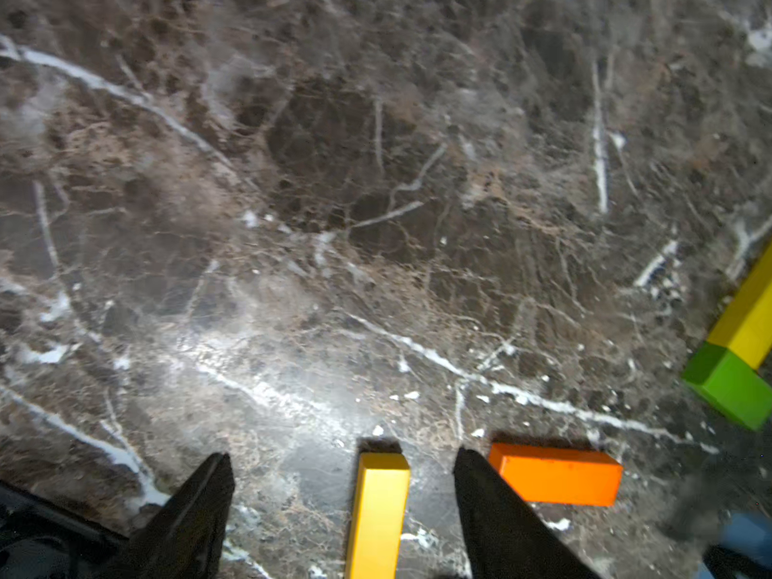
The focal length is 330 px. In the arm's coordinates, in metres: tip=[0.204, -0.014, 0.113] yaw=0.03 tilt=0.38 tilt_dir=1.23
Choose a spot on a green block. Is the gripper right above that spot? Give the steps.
Green block: at (718, 375)
Spot straight below the gripper: (314, 350)
Error right in the picture ≈ 0.266 m
Error up in the picture ≈ -0.022 m
Picture right, in the arm's axes = (cos(yaw), sin(yaw)) = (cos(0.03), sin(0.03)) = (1.000, 0.030)
Picture up, in the arm's axes = (-sin(yaw), cos(yaw)) = (-0.030, 1.000)
Move = error right * picture right + error up * picture up = 0.266 * (1.000, 0.030) + (-0.022) * (-0.030, 1.000) = (0.267, -0.014) m
Goal = tip + move = (0.204, -0.014) + (0.267, -0.014) = (0.471, -0.028) m
Length of the move = sqrt(0.267^2 + (-0.014)^2) = 0.267 m
Lined up (within 0.02 m)? 0.267 >= 0.02, so no
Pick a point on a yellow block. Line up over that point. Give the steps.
Yellow block: at (383, 479)
Spot straight below the gripper: (314, 350)
Error right in the picture ≈ 0.040 m
Error up in the picture ≈ -0.072 m
Picture right, in the arm's axes = (cos(yaw), sin(yaw)) = (cos(0.03), sin(0.03)) = (1.000, 0.030)
Picture up, in the arm's axes = (-sin(yaw), cos(yaw)) = (-0.030, 1.000)
Move = error right * picture right + error up * picture up = 0.040 * (1.000, 0.030) + (-0.072) * (-0.030, 1.000) = (0.042, -0.071) m
Goal = tip + move = (0.204, -0.014) + (0.042, -0.071) = (0.246, -0.085) m
Length of the move = sqrt(0.042^2 + (-0.071)^2) = 0.082 m
Lined up before moving (within 0.02 m)? 0.082 >= 0.02, so no
